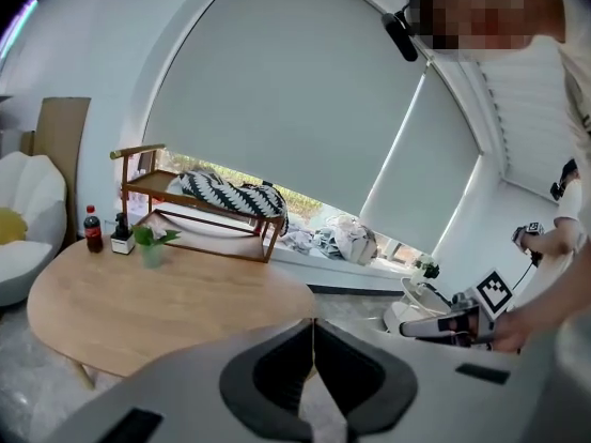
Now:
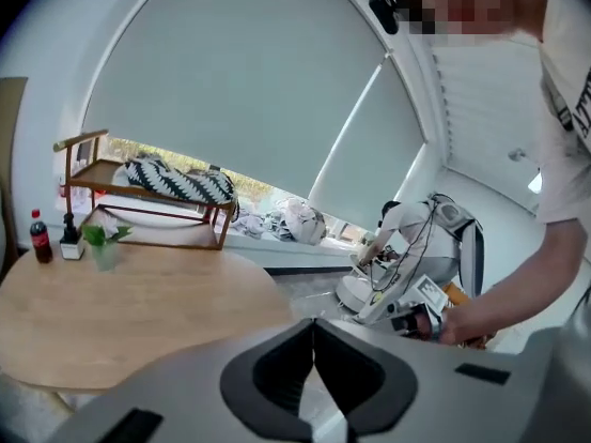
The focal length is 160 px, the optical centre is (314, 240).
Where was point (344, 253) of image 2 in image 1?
[396, 276]
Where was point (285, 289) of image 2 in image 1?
[329, 308]
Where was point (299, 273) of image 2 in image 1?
[346, 294]
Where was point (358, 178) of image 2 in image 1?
[412, 194]
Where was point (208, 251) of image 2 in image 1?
[255, 263]
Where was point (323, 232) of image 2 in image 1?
[374, 252]
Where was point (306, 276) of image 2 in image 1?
[352, 298]
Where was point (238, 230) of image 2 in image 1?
[287, 245]
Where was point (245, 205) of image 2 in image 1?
[295, 221]
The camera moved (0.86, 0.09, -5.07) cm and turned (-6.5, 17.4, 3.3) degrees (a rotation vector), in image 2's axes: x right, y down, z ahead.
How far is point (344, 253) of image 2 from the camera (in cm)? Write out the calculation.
Match in image 1: (396, 276)
Lens distortion: too large to triangulate
Depth ≈ 205.3 cm
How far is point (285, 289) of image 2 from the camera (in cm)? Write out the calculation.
Match in image 1: (329, 308)
Lens distortion: small
With the camera's turn undone = (329, 308) rotated by (6.5, -17.4, -3.3) degrees = (284, 289)
Shift in x = 284 - 285 = -1 px, too small to triangulate
Depth ≈ 143.3 cm
